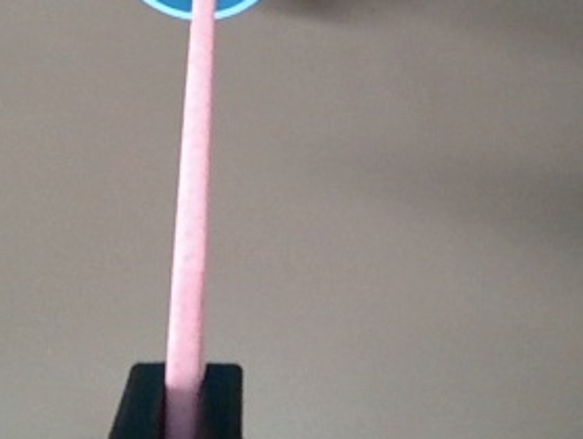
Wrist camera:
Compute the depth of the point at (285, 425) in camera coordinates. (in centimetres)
Close to 54.2 cm.
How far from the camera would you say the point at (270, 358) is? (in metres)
Roughly 0.520 m.
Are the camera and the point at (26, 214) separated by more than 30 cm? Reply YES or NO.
YES.
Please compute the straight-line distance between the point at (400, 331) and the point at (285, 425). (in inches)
About 4.3 in apart.
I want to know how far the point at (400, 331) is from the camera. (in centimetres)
48.7 cm from the camera.
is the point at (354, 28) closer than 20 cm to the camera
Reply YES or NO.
NO.
